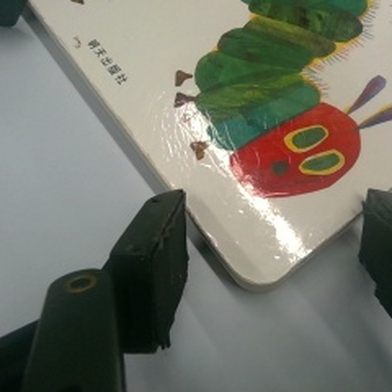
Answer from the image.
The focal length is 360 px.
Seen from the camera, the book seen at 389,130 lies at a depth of 9.9 centimeters.
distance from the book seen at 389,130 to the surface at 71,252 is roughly 10.5 centimeters
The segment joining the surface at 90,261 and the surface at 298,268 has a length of 6.3 centimeters.
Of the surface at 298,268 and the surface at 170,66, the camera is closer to the surface at 298,268.
